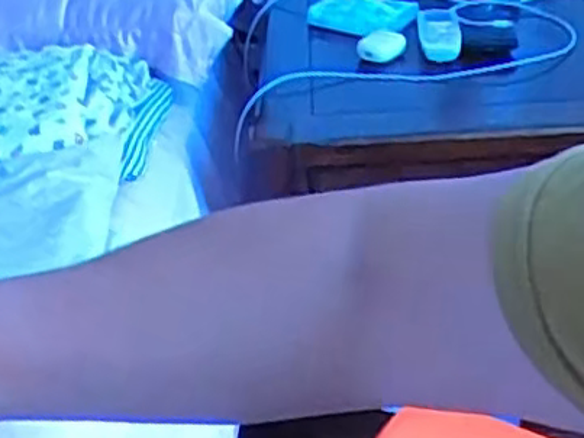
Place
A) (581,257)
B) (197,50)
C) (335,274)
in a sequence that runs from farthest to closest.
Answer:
1. (197,50)
2. (335,274)
3. (581,257)

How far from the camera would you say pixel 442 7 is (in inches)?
46.54

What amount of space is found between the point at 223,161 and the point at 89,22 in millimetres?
260

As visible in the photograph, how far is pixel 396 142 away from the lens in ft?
2.951

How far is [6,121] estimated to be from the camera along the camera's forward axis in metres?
0.883

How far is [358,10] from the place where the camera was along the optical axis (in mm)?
1195

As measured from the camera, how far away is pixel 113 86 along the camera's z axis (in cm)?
98.8

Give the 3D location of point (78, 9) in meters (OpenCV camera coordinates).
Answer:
(-0.289, -0.284, 1.098)

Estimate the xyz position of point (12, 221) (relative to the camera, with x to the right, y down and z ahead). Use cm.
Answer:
(-26.9, 0.2, 77.6)

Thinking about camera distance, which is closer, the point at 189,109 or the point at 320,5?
the point at 189,109

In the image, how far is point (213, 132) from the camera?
1134 mm

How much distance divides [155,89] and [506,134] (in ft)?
1.405

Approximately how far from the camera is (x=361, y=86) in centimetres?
100.7

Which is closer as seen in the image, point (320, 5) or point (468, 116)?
point (468, 116)

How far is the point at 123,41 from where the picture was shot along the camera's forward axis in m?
1.058

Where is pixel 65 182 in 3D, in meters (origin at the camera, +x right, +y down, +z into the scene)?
(-0.226, -0.037, 0.809)

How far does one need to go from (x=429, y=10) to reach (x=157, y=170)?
48.9cm

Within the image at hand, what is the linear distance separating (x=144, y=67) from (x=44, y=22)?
0.165m

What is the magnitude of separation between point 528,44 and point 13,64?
64.2 centimetres

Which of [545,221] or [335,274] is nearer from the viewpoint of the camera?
[545,221]

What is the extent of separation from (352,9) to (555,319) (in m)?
1.015

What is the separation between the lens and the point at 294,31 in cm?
126.1

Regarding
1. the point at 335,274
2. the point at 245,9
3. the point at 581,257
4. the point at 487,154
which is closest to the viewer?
the point at 581,257
